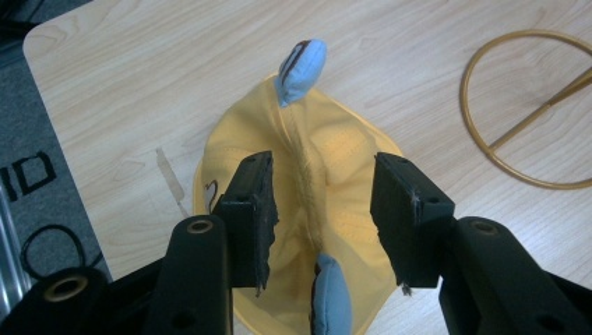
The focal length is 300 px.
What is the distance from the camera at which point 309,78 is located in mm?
155

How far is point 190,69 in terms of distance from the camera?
12.00 inches

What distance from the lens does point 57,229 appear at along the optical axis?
0.878 m

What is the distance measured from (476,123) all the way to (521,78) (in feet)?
0.223

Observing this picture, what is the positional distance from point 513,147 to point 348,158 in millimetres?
195

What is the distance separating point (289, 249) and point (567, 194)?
0.891 ft

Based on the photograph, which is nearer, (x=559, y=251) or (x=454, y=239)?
(x=454, y=239)

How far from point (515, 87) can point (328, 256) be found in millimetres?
280

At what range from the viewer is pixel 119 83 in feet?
0.994

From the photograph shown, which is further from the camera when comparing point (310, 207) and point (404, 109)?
point (404, 109)

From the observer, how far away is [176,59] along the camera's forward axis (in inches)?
12.11

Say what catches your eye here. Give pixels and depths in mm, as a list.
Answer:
- yellow hat [335,159]: 178 mm

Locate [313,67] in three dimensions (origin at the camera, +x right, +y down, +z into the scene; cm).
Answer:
(0.9, -5.1, 15.3)

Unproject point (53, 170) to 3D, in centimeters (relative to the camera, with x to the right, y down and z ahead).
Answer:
(-74.0, 0.9, 91.7)

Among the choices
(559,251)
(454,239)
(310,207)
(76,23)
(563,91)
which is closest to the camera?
(454,239)

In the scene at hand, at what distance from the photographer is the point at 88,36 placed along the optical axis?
0.316m

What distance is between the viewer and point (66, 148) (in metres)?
0.288

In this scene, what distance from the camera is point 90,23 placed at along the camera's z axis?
1.049 feet
